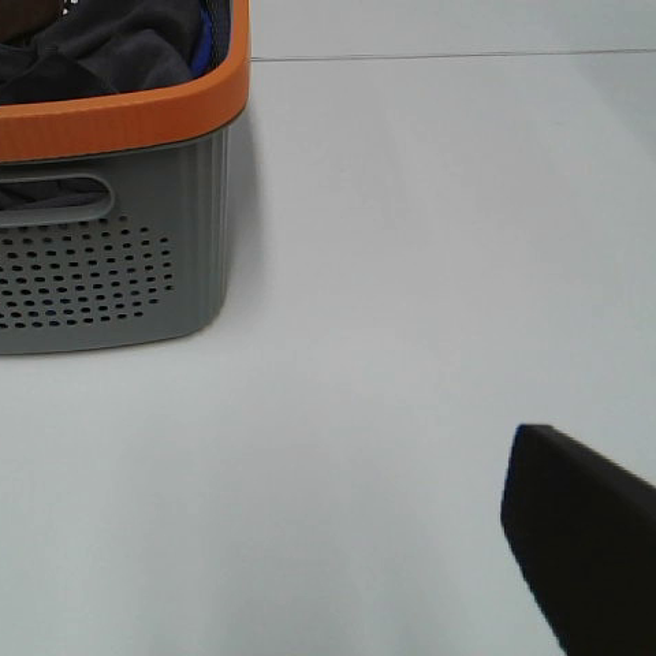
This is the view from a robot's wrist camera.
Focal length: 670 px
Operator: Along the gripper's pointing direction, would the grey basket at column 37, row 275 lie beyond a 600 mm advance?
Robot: No.
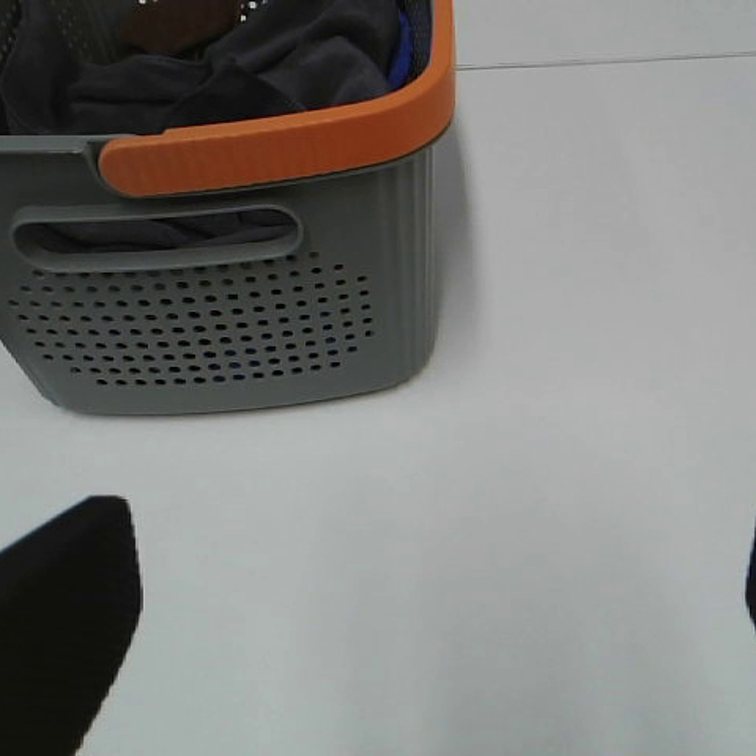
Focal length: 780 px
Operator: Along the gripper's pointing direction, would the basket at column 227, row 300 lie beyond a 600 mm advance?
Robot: No.
